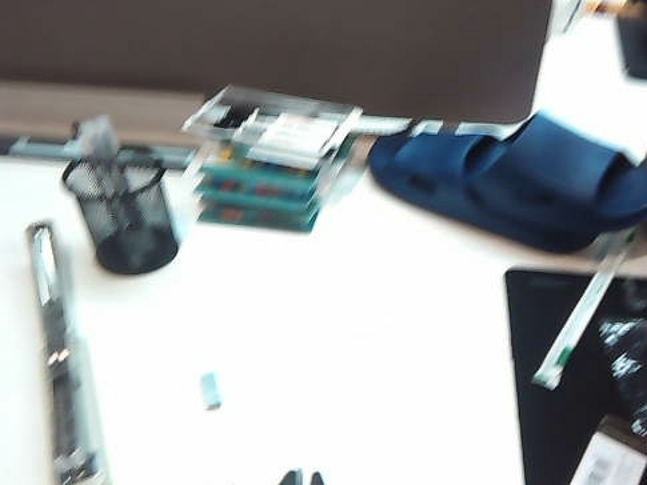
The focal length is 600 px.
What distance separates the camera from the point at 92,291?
594 mm

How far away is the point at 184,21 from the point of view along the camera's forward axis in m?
0.764

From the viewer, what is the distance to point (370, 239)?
64.1 centimetres

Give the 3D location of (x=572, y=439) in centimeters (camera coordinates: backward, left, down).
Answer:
(-44.3, -18.6, 14.7)

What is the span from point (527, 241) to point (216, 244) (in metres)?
0.324

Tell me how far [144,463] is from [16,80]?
0.635 metres

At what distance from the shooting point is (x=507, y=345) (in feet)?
1.704

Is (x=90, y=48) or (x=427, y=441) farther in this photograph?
(x=90, y=48)

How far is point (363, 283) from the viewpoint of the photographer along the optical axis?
23.19 inches

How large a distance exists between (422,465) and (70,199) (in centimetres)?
50.3

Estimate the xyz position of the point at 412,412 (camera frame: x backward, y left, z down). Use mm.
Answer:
(-472, -70, 134)

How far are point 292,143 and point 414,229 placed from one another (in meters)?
0.162

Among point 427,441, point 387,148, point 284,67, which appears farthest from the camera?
point 284,67

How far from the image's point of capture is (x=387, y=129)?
0.809 m

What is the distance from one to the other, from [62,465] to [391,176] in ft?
1.422

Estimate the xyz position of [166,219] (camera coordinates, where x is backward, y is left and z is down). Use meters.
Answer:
(-0.612, 0.155, -0.023)

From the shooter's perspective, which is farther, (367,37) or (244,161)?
(367,37)

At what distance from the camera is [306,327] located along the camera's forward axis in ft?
1.792

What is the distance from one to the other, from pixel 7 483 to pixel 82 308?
0.173 meters

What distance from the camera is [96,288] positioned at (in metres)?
0.596

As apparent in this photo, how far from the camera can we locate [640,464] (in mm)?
409

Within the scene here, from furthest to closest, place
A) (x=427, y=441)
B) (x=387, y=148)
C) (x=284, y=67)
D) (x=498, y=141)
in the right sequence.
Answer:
(x=284, y=67), (x=387, y=148), (x=498, y=141), (x=427, y=441)

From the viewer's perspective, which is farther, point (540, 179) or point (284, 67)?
point (284, 67)
